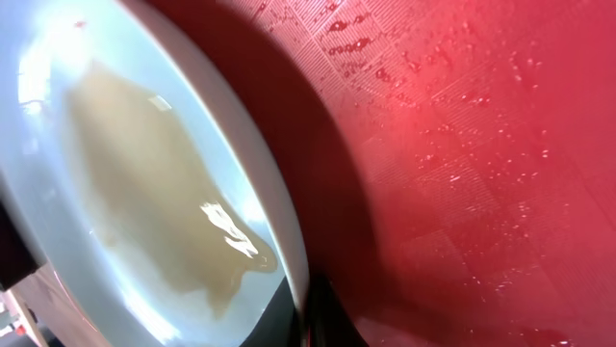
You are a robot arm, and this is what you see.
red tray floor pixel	(462, 145)
